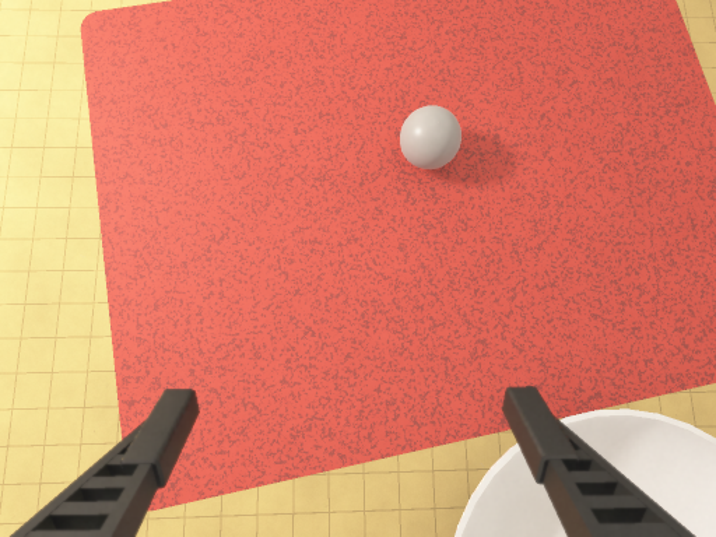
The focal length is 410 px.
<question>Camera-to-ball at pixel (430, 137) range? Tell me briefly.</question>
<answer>Depth: 0.249 metres.</answer>
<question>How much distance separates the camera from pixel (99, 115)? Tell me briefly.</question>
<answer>0.284 metres from the camera.</answer>
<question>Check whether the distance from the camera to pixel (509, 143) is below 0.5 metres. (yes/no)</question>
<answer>Yes</answer>
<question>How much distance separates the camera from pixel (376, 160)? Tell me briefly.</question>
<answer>I'd say 0.285 metres.</answer>
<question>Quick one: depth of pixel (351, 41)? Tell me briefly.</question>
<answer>It's roughly 0.301 metres from the lens.</answer>
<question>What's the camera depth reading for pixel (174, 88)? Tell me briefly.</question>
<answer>About 0.289 metres.</answer>
